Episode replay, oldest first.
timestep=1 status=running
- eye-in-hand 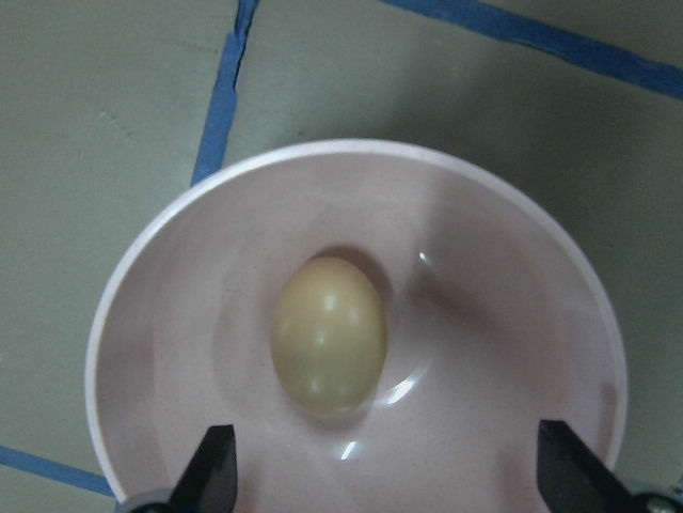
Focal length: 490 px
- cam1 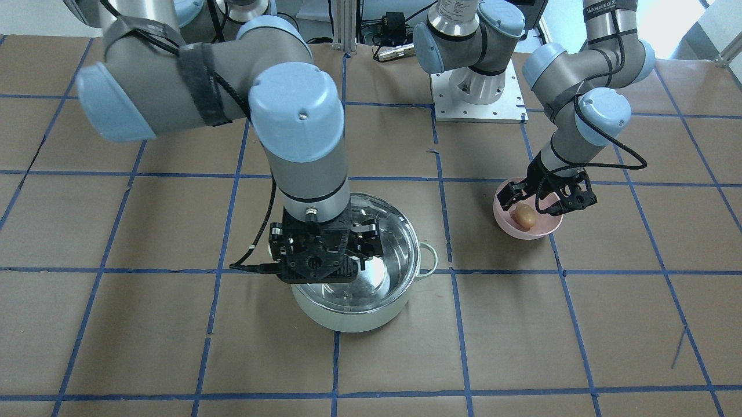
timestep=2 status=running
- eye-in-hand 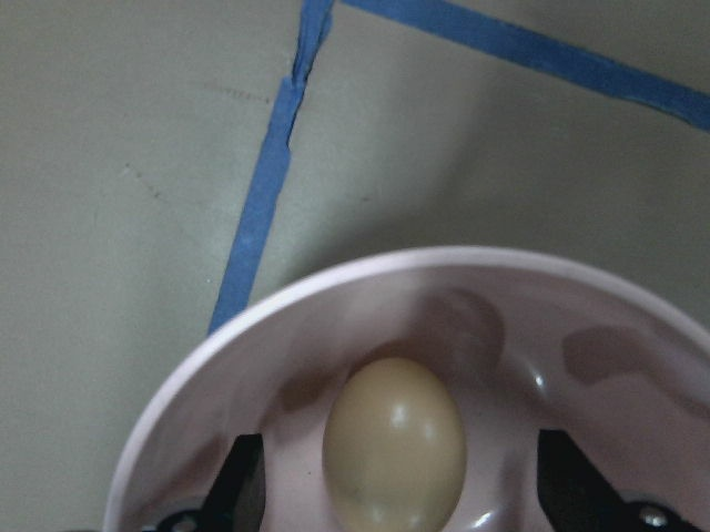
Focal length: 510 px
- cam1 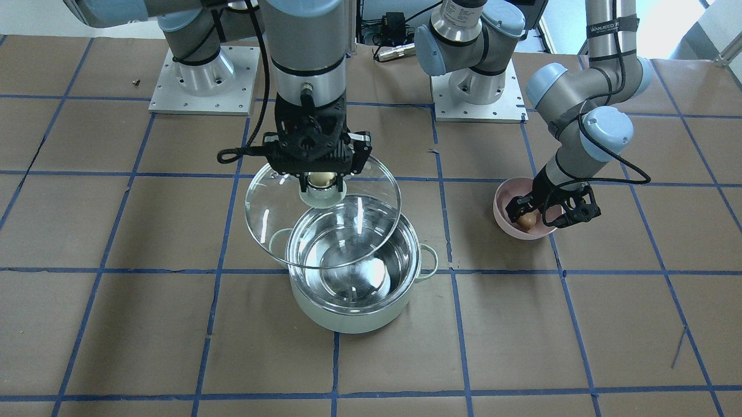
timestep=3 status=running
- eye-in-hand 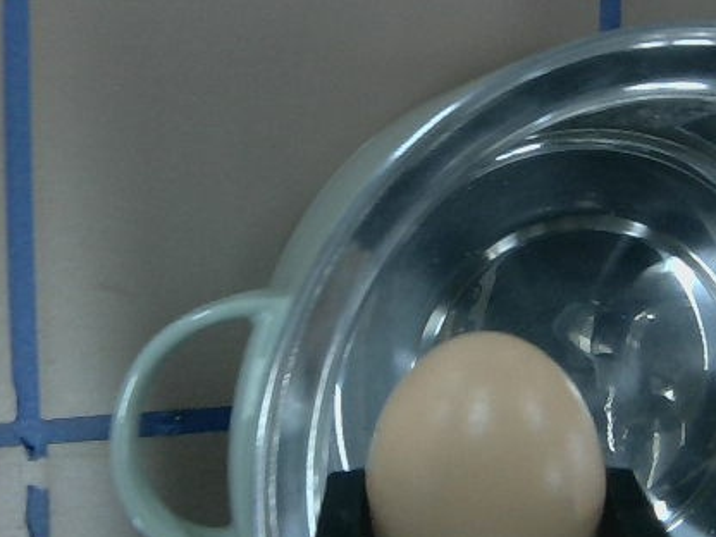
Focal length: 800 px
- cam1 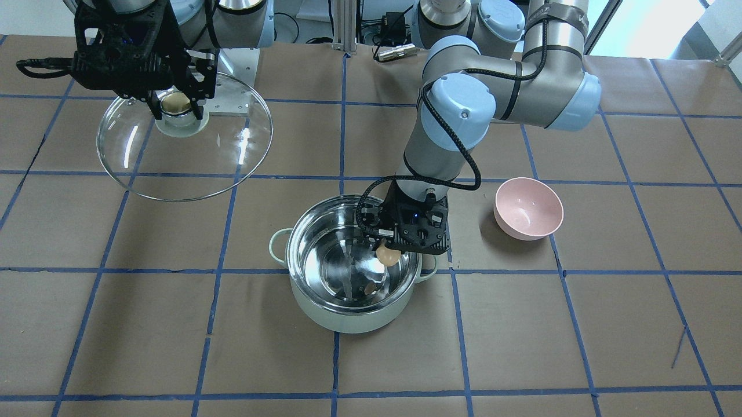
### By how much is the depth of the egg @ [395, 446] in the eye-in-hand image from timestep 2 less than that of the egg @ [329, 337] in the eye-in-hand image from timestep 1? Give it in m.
0.027 metres

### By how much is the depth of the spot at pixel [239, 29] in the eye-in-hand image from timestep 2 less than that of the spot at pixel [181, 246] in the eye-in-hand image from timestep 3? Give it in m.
0.174 metres

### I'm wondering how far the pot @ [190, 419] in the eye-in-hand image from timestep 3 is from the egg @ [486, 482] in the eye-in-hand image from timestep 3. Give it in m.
0.218 metres

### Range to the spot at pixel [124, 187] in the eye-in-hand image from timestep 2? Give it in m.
0.163 metres

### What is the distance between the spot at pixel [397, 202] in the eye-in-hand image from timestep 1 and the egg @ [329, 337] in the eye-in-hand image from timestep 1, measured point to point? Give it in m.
0.051 metres

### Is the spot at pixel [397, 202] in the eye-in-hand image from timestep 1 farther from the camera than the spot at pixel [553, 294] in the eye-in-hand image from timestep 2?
Yes

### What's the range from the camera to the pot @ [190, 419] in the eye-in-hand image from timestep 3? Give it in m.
0.331 metres

